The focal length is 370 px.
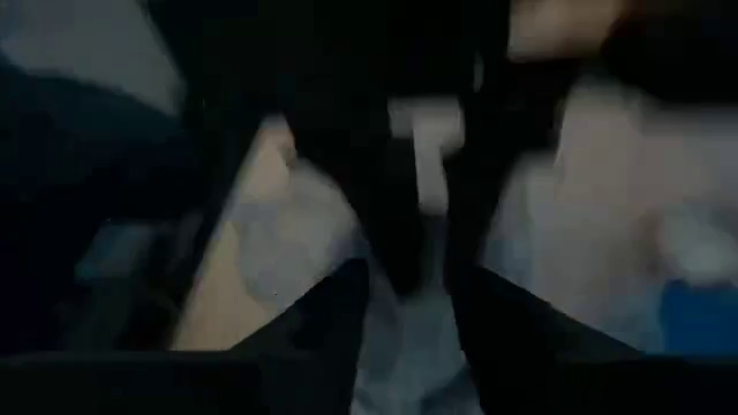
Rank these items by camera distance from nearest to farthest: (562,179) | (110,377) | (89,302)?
(110,377)
(89,302)
(562,179)

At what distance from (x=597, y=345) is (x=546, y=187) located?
232 millimetres

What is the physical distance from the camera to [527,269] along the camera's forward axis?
24.1 centimetres

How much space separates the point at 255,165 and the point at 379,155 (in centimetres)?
19.1

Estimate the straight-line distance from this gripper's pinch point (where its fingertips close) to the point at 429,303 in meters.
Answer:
0.134

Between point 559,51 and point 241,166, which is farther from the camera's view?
point 241,166

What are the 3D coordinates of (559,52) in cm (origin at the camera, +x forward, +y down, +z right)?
(10.2, -4.3, 5.2)

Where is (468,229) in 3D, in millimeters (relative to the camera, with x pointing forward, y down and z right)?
(126, 7, 33)

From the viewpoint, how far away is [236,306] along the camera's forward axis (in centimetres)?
24.1

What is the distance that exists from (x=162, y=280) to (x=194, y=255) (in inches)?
1.15

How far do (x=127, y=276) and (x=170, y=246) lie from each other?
4.9 centimetres

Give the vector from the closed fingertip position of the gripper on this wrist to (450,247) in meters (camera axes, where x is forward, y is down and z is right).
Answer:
(0.024, -0.005, 0.018)

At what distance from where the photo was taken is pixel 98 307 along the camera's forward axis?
0.636ft

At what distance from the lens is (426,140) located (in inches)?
11.57

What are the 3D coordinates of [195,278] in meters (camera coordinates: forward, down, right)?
(0.252, 0.047, -0.118)

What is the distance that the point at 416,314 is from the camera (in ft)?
0.760

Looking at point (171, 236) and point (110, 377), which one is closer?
point (110, 377)

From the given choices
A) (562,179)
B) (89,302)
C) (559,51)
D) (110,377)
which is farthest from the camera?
(562,179)

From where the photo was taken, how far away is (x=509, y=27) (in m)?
0.101

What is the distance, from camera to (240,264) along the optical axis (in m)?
0.255

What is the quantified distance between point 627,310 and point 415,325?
12.9 centimetres

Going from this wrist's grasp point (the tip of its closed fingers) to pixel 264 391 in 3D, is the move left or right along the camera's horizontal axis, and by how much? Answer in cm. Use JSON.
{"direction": "left", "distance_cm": 2.0}

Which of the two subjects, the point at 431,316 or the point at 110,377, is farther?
the point at 431,316

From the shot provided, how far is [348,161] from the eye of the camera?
13.0 cm

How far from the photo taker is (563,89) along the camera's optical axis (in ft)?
0.324

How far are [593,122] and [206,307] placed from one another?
1.033 ft

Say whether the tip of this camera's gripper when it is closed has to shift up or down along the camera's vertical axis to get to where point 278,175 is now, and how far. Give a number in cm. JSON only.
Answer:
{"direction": "up", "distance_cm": 4.4}
